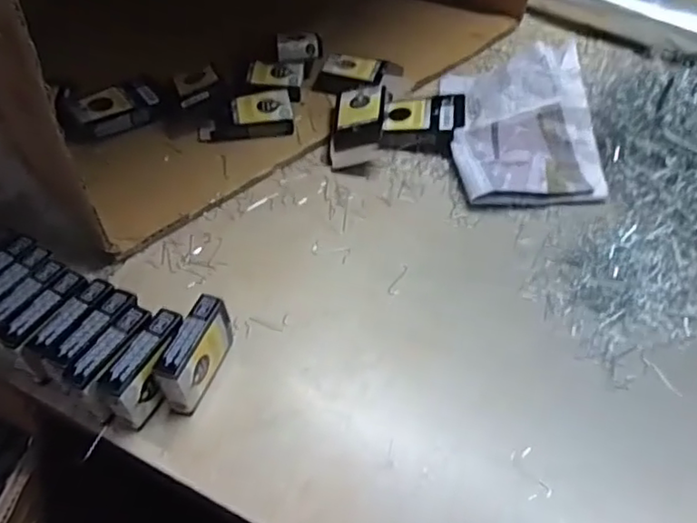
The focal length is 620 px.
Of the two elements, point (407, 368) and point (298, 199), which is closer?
point (407, 368)

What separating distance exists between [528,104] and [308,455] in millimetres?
428

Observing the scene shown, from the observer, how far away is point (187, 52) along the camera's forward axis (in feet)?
2.675

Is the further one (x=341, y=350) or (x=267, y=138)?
(x=267, y=138)

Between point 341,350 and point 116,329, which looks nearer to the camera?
point 116,329

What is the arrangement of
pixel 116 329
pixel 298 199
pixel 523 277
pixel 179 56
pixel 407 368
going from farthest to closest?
1. pixel 179 56
2. pixel 298 199
3. pixel 523 277
4. pixel 407 368
5. pixel 116 329

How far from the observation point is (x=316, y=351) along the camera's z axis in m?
0.505

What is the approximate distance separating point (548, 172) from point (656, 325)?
0.187 meters

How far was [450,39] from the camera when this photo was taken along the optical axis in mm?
782

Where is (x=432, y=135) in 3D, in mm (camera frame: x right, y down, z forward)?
(88, -131, 648)

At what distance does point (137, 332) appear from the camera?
446 mm

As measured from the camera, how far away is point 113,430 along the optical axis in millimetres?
453

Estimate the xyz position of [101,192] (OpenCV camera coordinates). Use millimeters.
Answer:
(-238, -67, 598)

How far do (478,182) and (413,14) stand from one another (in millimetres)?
322

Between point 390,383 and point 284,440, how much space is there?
0.093 metres

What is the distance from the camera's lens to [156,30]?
764 mm

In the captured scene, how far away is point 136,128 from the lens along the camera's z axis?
66.1 cm

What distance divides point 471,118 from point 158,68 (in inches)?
15.64

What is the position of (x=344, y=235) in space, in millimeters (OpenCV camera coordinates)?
(-4, -24, 586)

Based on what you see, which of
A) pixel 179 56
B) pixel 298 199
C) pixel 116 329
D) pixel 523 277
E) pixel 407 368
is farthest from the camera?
pixel 179 56

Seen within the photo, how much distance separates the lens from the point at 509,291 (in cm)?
54.6

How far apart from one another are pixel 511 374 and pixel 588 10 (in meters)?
0.553

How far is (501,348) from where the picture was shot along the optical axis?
50.8 cm
